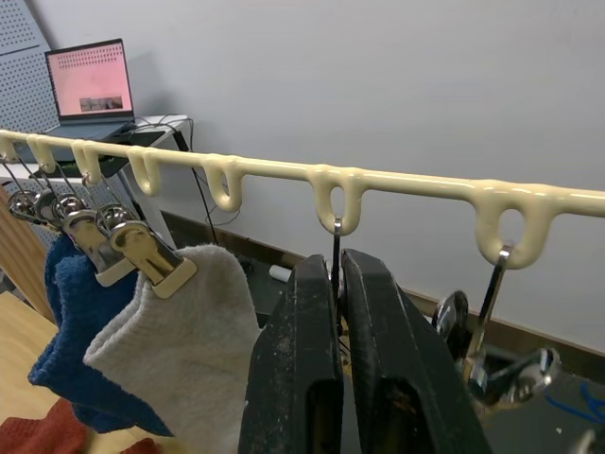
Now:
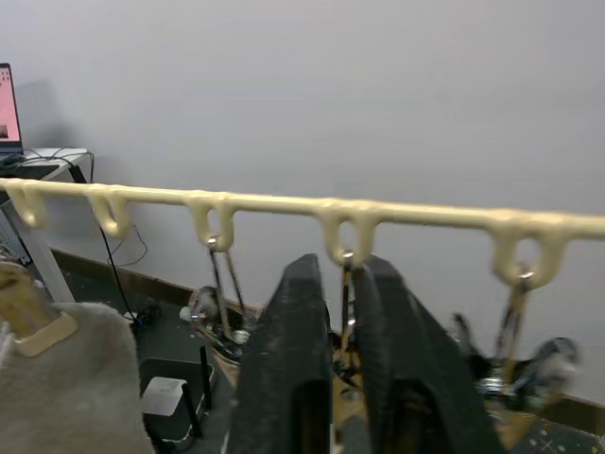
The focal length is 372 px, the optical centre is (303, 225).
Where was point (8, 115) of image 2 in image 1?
[121, 87]
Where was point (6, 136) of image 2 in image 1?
[121, 106]
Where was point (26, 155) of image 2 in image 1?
[138, 123]
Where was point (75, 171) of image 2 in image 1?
[178, 136]
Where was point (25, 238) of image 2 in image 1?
[140, 200]
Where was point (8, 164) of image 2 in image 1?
[124, 131]
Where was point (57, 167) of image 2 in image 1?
[163, 133]
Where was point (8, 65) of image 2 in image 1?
[120, 40]
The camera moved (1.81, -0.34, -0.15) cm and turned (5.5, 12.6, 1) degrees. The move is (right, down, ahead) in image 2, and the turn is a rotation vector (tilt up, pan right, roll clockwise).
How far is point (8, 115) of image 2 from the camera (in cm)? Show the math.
Same point in image 1: (121, 87)
Lens distortion: small
With the camera's turn undone = (121, 87) rotated by (-5.5, -12.6, -1) degrees = (11, 114)
Parallax in x = 11 - 8 = 3 px, too small to triangulate
Depth by eye: about 96.9 cm
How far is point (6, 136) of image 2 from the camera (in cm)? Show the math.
Same point in image 1: (121, 106)
Lens distortion: small
With the camera's turn undone = (121, 106) rotated by (-5.5, -12.6, -1) degrees = (10, 134)
Parallax in x = 10 - 6 = 4 px, too small to triangulate
Depth by eye: about 97.8 cm
